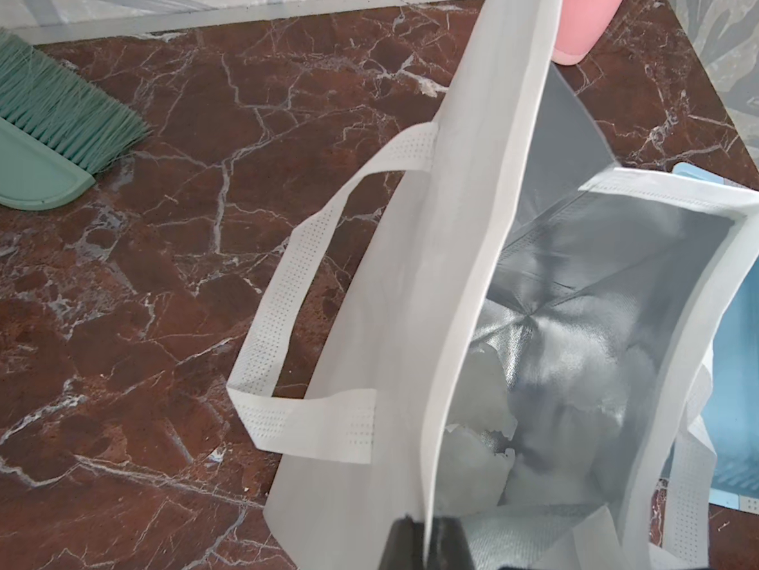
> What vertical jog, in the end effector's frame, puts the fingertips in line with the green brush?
Up: 42 mm
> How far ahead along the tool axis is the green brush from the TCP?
294 mm
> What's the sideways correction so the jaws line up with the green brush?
Left: 320 mm
